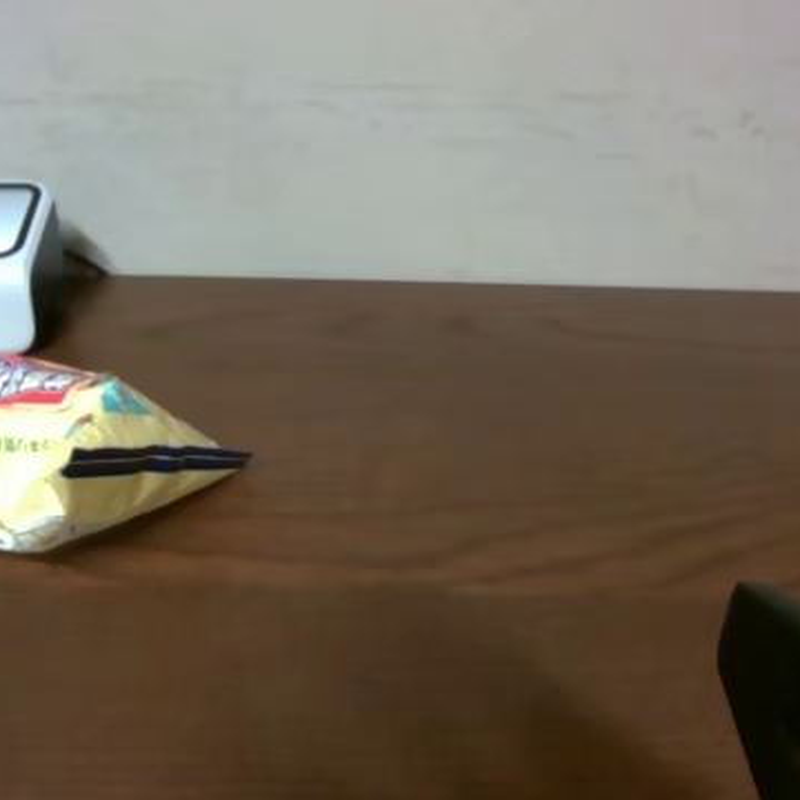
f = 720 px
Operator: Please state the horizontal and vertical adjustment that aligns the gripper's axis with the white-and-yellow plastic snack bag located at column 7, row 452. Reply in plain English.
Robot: It's 0.152 metres left and 0.087 metres down.
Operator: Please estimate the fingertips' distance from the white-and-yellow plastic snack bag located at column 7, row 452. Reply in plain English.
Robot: roughly 0.276 metres
